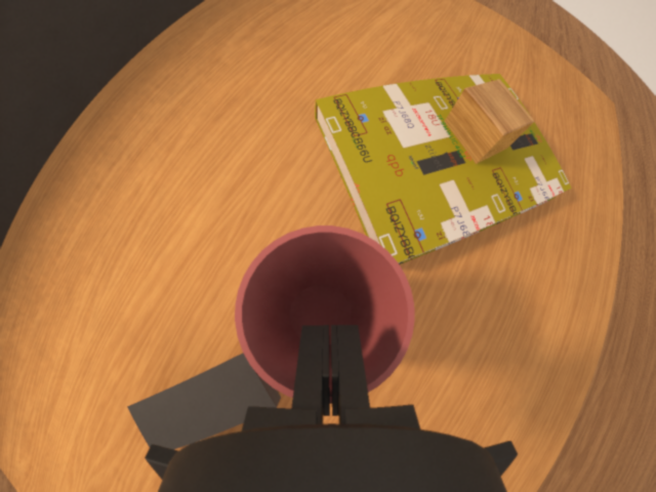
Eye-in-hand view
Measured from the camera, is the surface at x=106, y=193 farther than the cube at pixel x=487, y=119? Reply YES or NO.
YES
Compute the depth difference, the book at pixel x=428, y=165 minus the block at pixel x=203, y=404. No need to be exact.
2 inches
From the surface at x=185, y=17, how far is the book at pixel x=428, y=165? No need to be exact.
16 inches
